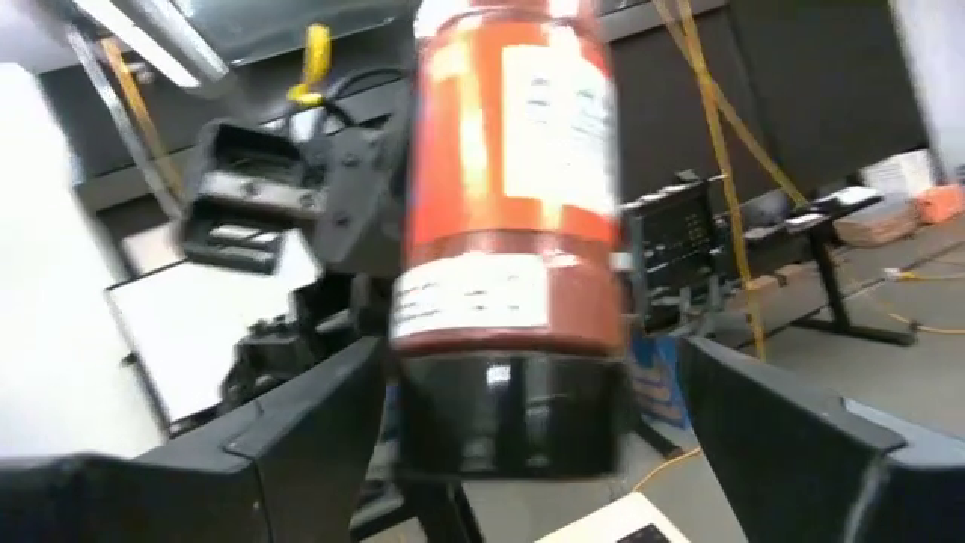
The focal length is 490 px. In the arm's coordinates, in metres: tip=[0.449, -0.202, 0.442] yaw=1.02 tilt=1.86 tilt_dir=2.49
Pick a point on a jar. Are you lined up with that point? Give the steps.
Jar: at (513, 227)
Spot straight below the gripper: (541, 355)
Error right in the picture ≈ 0.003 m
Error up in the picture ≈ -0.016 m, after correcting for the viewing angle (in raw pixels, the point is above the landing spot)
Picture right, in the arm's axes = (cos(yaw), sin(yaw)) = (cos(1.02), sin(1.02)) = (0.523, 0.852)
Picture up, in the arm's axes = (-sin(yaw), cos(yaw)) = (-0.852, 0.523)
Move = error right × picture right + error up × picture up = 0.003 × (0.523, 0.852) + (-0.016) × (-0.852, 0.523) = (0.015, -0.006) m
Goal = tip + move = (0.449, -0.202) + (0.015, -0.006) = (0.464, -0.208) m
Length of the move = √(0.015² + (-0.006)²) = 0.016 m
Lined up (within 0.02 m)? 0.016 < 0.02, so yes
